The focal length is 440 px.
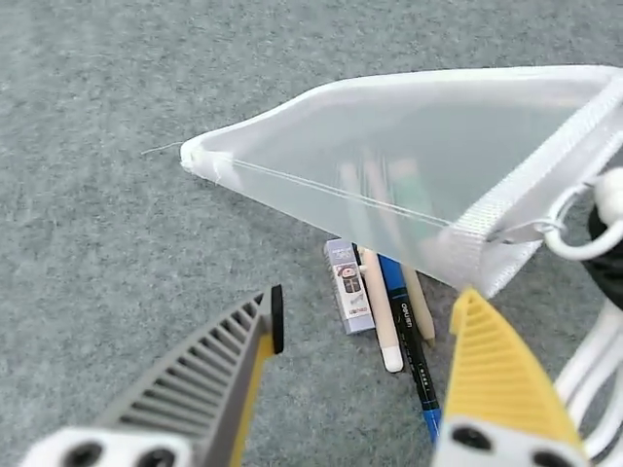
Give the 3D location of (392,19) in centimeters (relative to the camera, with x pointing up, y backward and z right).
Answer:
(17.2, -36.9, 7.6)

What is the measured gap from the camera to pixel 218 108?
0.31 meters

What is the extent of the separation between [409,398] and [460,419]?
207mm

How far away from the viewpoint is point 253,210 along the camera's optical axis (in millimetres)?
290

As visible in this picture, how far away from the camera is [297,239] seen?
0.947ft

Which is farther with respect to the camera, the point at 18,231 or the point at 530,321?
the point at 530,321

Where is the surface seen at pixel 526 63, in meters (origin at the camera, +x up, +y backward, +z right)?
(0.138, -0.377, 0.190)

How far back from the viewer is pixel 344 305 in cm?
26.7

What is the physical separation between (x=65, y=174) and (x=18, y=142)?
3.8 centimetres

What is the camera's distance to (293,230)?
29.0cm

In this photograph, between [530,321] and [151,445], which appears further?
[530,321]

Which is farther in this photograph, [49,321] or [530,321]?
[530,321]

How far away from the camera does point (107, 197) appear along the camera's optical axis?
0.911 ft

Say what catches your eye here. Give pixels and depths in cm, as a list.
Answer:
- pens (388, 330): 27.1 cm

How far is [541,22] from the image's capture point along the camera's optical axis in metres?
0.40

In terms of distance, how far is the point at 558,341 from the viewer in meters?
0.29

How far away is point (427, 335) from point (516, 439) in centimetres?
21.2

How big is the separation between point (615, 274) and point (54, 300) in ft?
0.86
